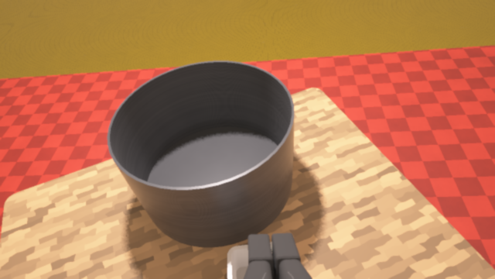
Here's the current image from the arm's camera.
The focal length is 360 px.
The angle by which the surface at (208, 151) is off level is 0 deg.
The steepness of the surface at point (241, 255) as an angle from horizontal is 90 deg.
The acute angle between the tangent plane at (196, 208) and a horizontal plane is 88 deg.
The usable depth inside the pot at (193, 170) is 108 millimeters.
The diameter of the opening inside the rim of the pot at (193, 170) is 194 millimeters.
